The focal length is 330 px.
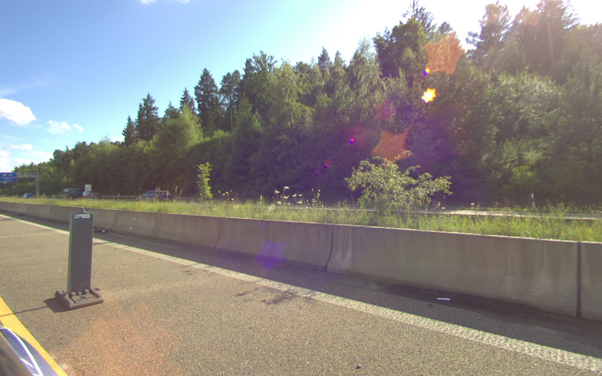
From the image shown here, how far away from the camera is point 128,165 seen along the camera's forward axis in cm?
6543

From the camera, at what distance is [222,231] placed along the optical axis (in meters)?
8.31

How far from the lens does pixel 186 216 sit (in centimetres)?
949

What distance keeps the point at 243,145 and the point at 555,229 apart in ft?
132

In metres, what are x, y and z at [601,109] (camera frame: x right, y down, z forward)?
(20.14, -5.14, 22.83)

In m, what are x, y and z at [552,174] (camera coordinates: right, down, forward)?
(16.16, -0.86, 21.79)

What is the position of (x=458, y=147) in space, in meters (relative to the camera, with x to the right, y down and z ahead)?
(11.93, -3.00, 25.57)

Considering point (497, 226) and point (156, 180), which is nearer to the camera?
point (497, 226)

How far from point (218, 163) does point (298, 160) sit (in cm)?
1561

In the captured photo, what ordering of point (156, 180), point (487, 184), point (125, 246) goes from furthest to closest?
point (156, 180), point (487, 184), point (125, 246)

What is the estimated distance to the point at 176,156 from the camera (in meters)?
51.0

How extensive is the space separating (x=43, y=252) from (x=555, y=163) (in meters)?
26.8

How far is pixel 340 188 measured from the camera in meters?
32.5

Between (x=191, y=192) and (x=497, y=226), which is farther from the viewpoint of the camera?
(x=191, y=192)

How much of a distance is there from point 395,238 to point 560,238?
6.78 ft

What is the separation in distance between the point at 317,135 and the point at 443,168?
11970 millimetres

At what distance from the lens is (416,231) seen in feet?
16.9

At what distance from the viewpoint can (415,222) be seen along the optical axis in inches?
228

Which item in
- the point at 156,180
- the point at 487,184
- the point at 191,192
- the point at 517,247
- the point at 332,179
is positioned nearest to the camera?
the point at 517,247

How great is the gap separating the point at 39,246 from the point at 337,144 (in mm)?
24612

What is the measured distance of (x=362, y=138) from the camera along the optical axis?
29.1 meters

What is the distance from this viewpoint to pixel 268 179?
37628 millimetres

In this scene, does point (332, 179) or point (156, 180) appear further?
point (156, 180)
